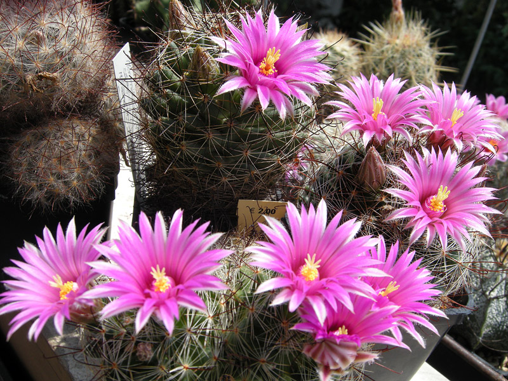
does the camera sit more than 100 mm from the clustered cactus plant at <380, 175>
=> yes
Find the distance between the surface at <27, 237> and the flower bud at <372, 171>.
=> approx. 152 mm
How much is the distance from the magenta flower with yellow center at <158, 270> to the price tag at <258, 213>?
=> approx. 77 mm
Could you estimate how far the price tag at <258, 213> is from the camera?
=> approx. 273 mm
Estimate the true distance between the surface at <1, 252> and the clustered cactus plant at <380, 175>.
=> approx. 167 mm
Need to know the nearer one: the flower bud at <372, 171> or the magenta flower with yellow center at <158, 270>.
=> the magenta flower with yellow center
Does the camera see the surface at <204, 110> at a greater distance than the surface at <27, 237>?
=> no
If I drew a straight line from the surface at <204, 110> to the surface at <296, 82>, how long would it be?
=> approx. 37 mm
